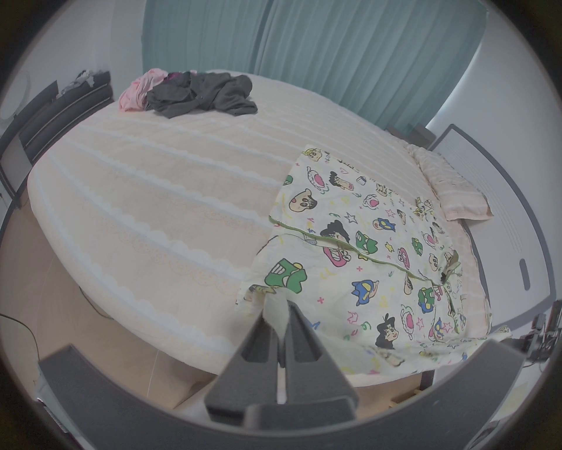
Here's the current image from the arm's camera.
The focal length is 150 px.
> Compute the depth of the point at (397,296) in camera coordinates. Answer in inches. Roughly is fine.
Approximately 7 in.
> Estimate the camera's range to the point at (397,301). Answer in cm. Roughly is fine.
Approximately 18 cm.
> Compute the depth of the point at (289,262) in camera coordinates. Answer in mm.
Approximately 175 mm.
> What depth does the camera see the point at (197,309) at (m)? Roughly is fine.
Approximately 0.13 m.
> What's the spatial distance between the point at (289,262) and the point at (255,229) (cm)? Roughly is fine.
Approximately 6 cm.
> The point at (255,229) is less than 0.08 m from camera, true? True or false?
False.
